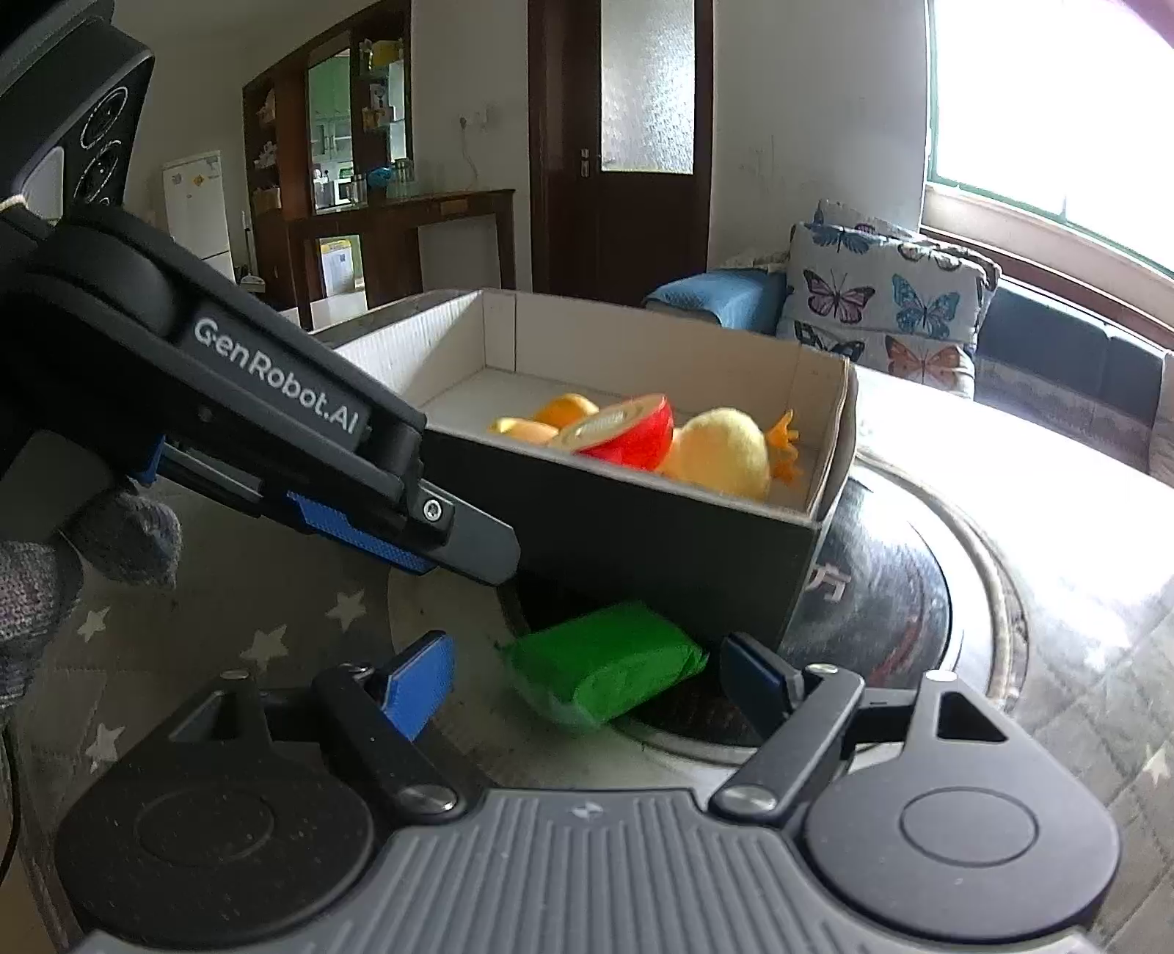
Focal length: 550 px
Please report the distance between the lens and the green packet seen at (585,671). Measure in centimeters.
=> 16.3 cm
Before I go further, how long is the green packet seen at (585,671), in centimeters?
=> 5.7 cm
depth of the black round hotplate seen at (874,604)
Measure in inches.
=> 8.8 in
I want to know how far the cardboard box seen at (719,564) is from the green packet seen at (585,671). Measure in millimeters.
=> 59 mm
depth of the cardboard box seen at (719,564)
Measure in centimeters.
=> 18.3 cm
